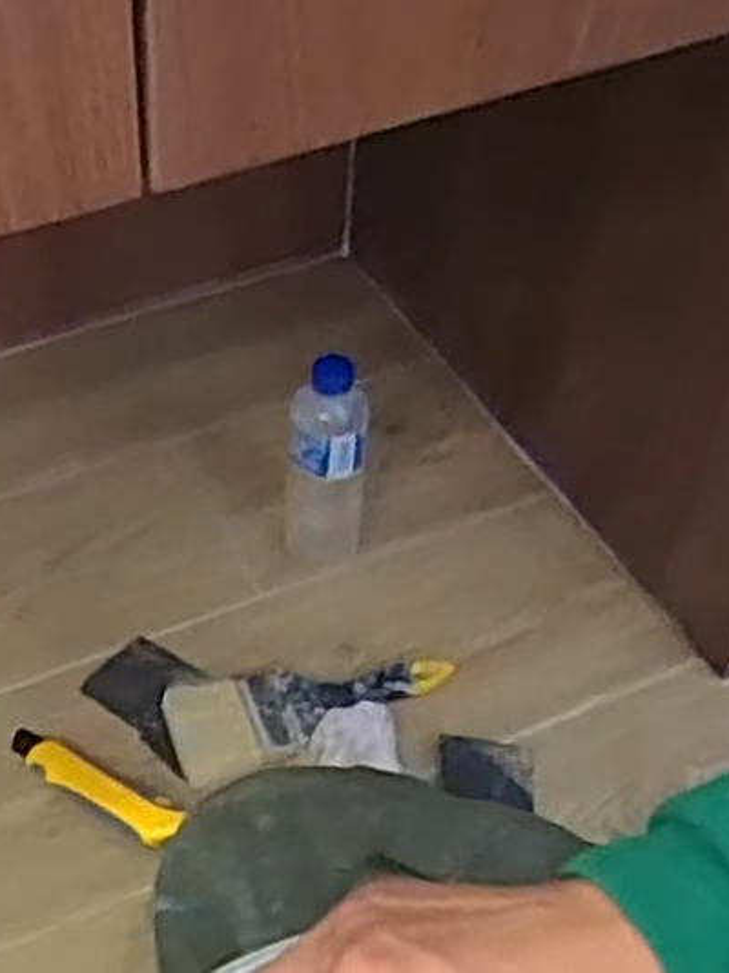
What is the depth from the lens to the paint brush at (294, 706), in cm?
102.2
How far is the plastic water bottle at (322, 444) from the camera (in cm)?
106.7
